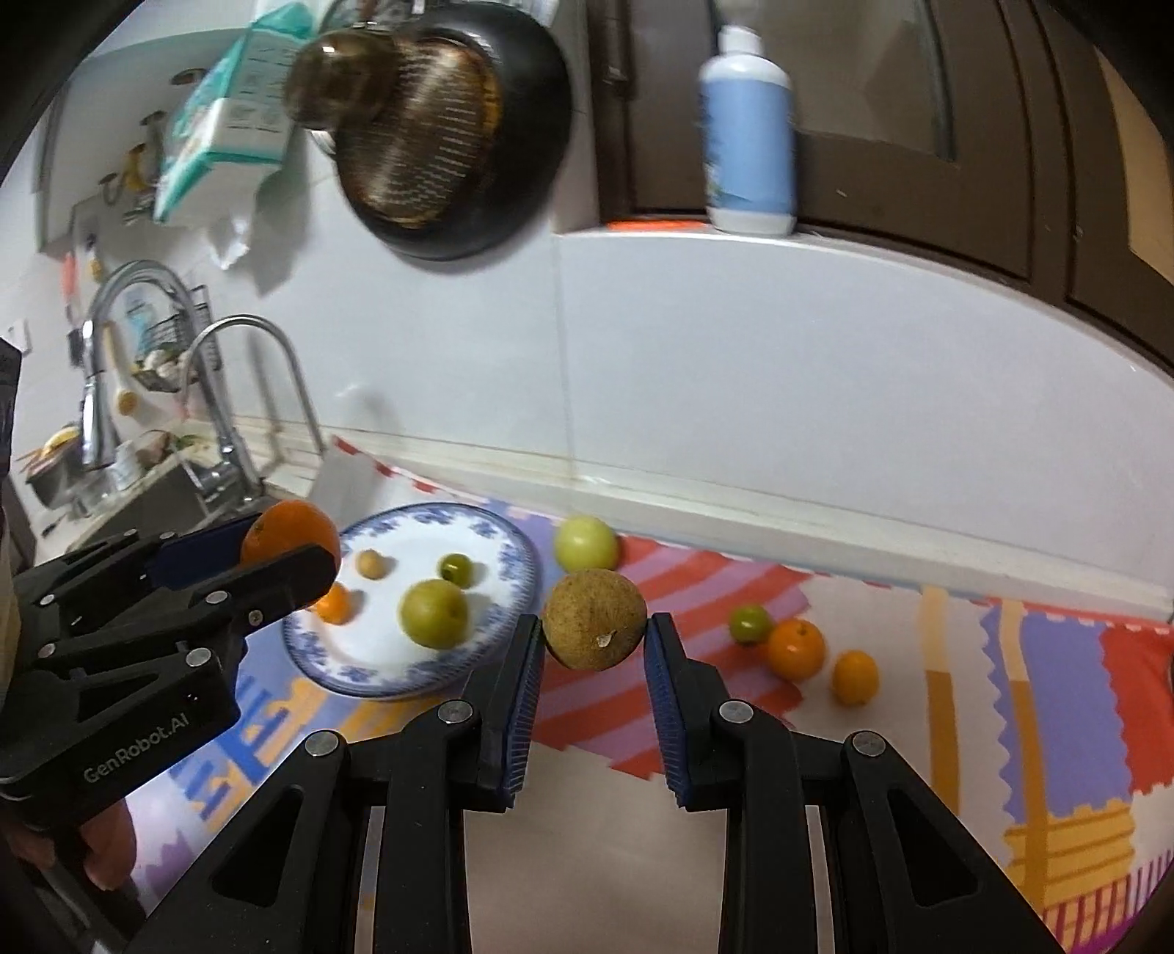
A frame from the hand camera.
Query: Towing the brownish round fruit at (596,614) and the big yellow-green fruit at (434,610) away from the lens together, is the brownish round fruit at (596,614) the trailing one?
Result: Yes
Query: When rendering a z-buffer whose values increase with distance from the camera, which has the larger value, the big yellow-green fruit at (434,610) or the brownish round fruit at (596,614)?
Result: The big yellow-green fruit
